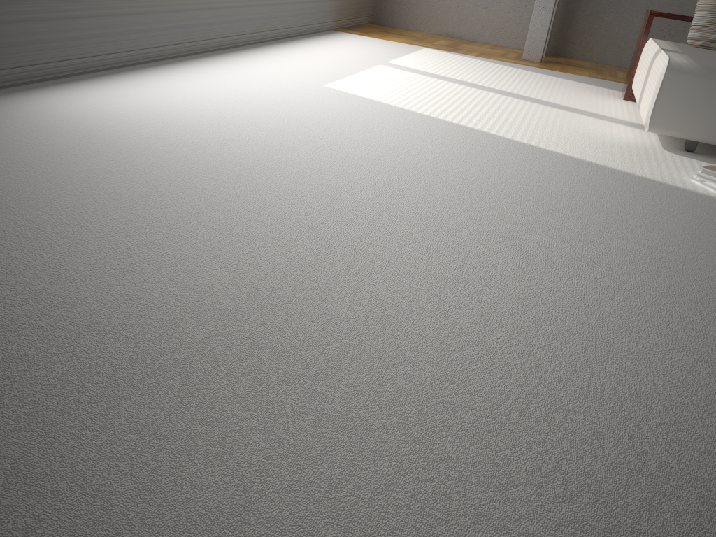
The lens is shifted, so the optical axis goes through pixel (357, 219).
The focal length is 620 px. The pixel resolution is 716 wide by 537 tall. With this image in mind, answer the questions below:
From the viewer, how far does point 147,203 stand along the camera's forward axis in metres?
2.06

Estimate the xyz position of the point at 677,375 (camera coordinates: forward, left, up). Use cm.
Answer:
(153, -79, -39)

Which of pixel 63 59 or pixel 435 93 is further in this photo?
pixel 435 93

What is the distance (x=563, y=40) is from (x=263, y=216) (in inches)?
249

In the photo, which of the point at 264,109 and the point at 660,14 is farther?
the point at 660,14

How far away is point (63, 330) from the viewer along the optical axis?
138cm

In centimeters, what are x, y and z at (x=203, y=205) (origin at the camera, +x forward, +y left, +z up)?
(210, 53, 5)

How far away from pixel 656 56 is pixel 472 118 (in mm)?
1323

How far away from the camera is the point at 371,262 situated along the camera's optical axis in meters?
1.88

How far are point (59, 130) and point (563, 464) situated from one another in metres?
2.34

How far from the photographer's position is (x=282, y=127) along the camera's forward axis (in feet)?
10.1

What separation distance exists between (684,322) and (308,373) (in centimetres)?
114

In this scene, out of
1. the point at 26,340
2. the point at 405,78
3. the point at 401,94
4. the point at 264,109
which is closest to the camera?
the point at 26,340

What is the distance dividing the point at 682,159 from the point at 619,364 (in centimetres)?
245

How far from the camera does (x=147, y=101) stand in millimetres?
3212

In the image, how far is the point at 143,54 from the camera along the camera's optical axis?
3.99 m

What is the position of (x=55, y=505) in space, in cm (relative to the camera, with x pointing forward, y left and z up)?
(98, 48, -45)

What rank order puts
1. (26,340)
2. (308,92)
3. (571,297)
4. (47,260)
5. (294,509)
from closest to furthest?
(294,509)
(26,340)
(47,260)
(571,297)
(308,92)

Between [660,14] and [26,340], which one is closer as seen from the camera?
[26,340]

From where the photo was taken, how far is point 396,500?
107 centimetres

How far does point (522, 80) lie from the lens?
5.39m

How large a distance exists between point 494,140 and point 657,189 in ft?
2.83

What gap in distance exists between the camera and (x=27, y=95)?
3020 mm
